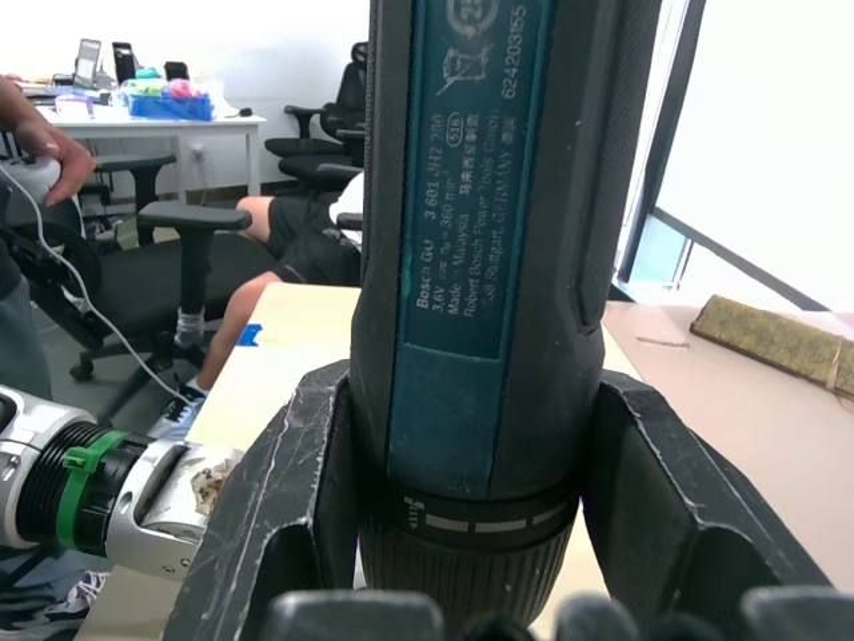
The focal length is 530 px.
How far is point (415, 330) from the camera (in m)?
0.066
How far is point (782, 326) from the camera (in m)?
0.558
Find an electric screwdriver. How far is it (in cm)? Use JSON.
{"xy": [505, 103], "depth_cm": 5.7}
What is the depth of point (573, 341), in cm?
6.6
